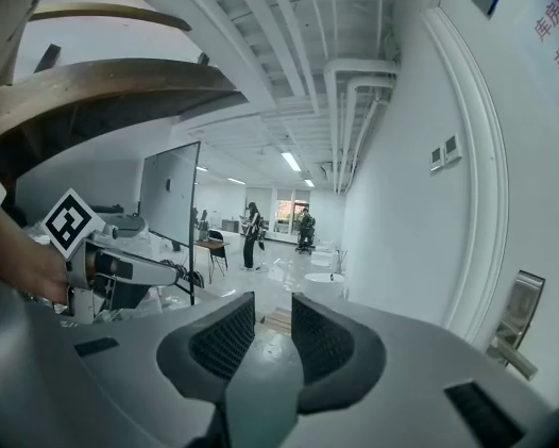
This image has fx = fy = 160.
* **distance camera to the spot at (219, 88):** 3.4 feet
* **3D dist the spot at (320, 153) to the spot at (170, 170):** 9.4 feet
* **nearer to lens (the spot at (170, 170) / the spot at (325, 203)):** the spot at (170, 170)
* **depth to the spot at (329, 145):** 9.1 feet
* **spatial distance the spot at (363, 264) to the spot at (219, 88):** 7.7 feet
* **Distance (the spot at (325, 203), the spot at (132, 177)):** 14.5 feet
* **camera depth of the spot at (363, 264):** 5.9 feet
